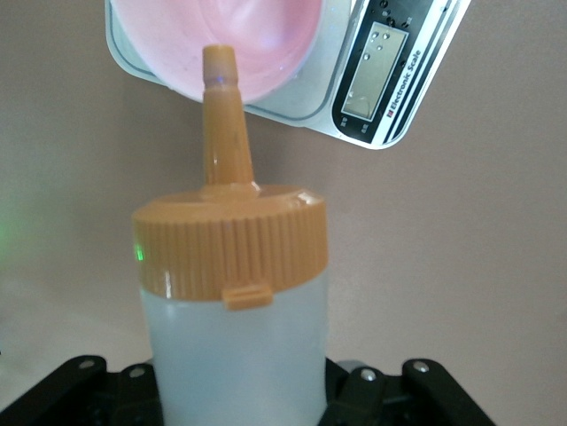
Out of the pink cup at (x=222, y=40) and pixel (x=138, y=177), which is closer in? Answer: The nearer one is the pink cup at (x=222, y=40).
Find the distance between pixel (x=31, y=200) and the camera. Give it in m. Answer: That's 0.347 meters.
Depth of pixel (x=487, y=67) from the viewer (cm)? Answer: The depth is 21.4 centimeters.
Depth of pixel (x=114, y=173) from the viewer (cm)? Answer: 31.0 centimeters, roughly.
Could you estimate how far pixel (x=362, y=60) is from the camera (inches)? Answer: Approximately 8.1 inches.
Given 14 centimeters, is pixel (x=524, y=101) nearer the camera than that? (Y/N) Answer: N.
